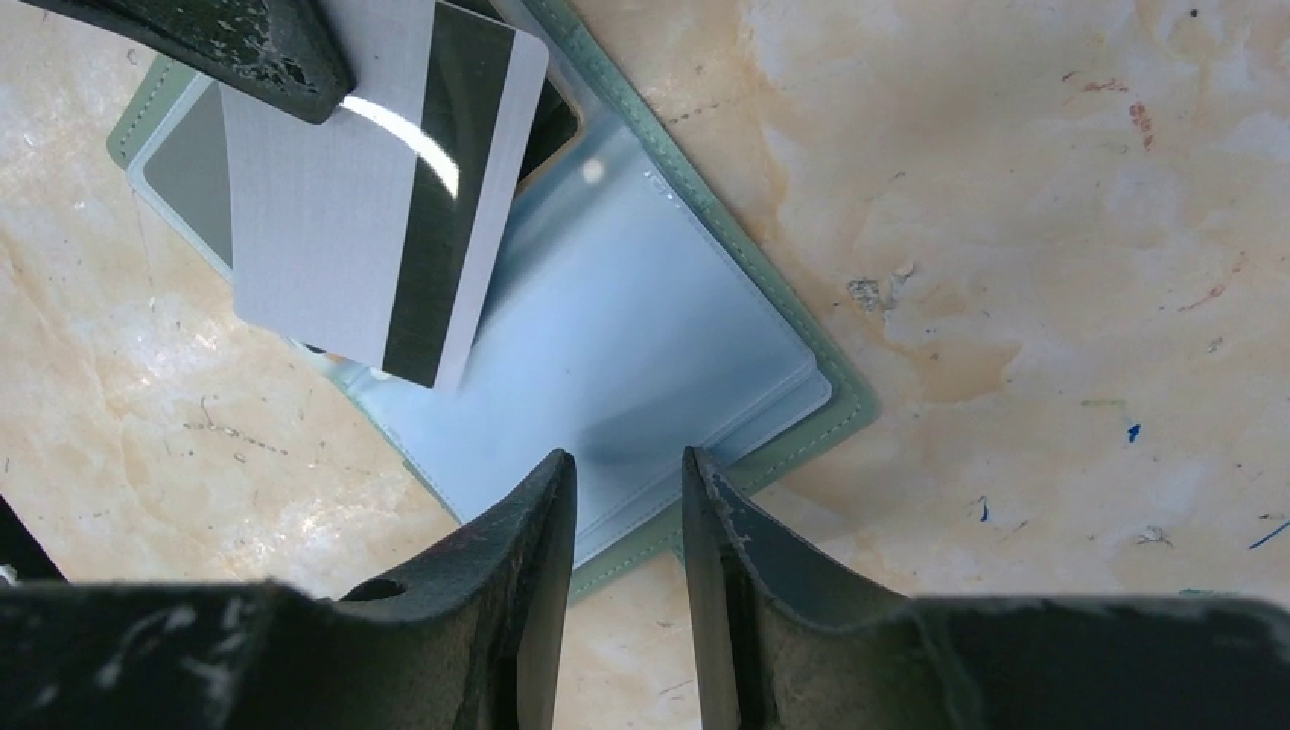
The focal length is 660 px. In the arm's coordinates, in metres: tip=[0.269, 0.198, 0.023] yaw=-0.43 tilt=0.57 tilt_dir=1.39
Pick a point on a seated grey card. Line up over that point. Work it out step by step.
Seated grey card: pixel (368, 204)
Going straight down, the gripper lands at: (631, 452)
Gap right in the image ~ -0.050 m
Gap up in the image ~ 0.057 m
Image right, in the arm's axes = (cos(yaw), sin(yaw)) = (cos(-0.43), sin(-0.43)) = (0.909, -0.417)
Image up, in the arm's axes = (-sin(yaw), cos(yaw)) = (0.417, 0.909)
Move = gap right * image right + gap up * image up = -0.050 * (0.909, -0.417) + 0.057 * (0.417, 0.909) = (-0.022, 0.073) m
New position = tip + move = (0.269, 0.198) + (-0.022, 0.073) = (0.247, 0.271) m
Distance to move = sqrt((-0.022)**2 + 0.073**2) = 0.076 m
Already lined up (within 0.02 m)? 0.076 >= 0.02, so no
